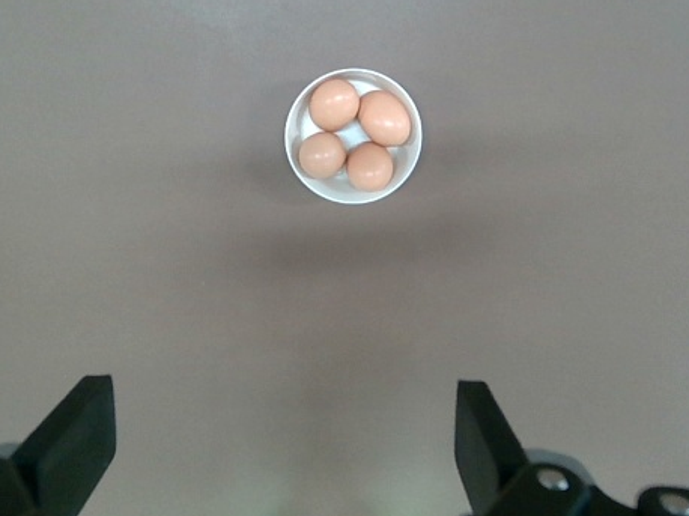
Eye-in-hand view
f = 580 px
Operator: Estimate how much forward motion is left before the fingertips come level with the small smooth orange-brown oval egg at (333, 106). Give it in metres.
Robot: around 0.346 m
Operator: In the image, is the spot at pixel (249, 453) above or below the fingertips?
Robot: below
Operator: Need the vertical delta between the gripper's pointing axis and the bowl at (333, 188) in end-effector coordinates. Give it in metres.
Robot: up: 0.010 m
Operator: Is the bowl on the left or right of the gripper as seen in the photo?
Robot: right
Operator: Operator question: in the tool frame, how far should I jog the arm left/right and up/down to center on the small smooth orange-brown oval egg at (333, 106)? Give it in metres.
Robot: right: 0.018 m; up: 0.083 m
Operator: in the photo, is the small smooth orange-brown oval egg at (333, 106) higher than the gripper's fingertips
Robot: yes
